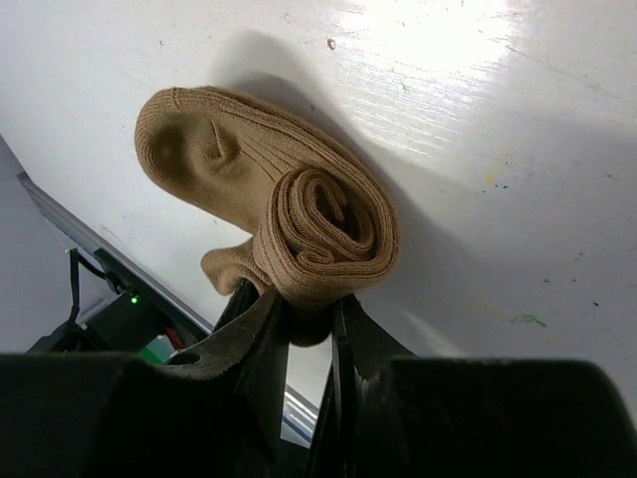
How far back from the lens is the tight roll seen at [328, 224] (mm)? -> 121 mm
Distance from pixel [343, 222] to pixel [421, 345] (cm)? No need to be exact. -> 7 cm
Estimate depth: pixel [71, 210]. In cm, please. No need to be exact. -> 47 cm
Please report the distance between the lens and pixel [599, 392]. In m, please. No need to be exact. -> 0.03 m
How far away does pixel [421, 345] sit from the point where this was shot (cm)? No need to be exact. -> 17 cm
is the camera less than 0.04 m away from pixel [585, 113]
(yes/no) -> no
